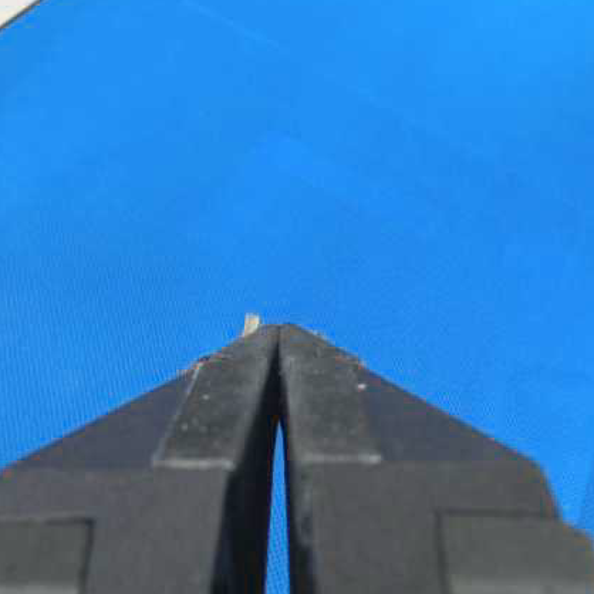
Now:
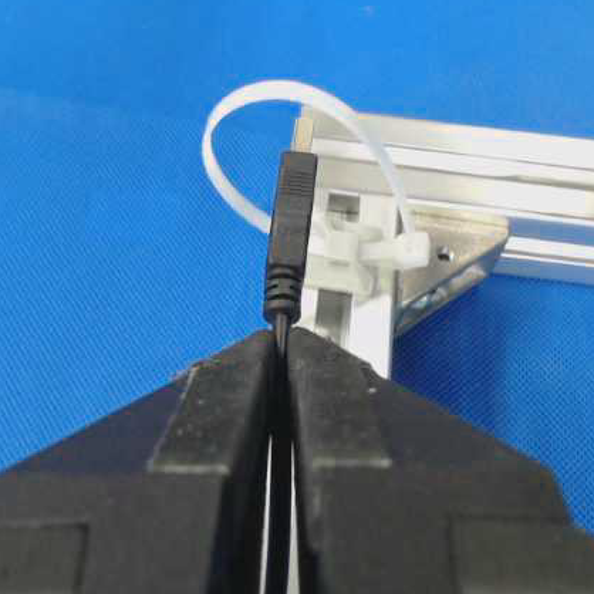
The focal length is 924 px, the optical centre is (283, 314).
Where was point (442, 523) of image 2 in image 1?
on the gripper
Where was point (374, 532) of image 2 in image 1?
on the gripper
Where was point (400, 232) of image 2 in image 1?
out of view
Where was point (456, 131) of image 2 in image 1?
out of view
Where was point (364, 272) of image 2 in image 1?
out of view
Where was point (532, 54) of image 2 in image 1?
out of view
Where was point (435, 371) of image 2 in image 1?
out of view
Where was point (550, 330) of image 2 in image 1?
out of view
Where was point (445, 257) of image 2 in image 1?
out of view
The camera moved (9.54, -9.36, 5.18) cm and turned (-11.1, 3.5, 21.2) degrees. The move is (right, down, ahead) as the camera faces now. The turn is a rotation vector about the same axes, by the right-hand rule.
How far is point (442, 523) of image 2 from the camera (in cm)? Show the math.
In image 1: it moves with the camera, so can't triangulate
Depth ≈ 7.7 cm
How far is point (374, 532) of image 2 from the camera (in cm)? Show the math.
In image 1: it moves with the camera, so can't triangulate
Depth ≈ 7.6 cm
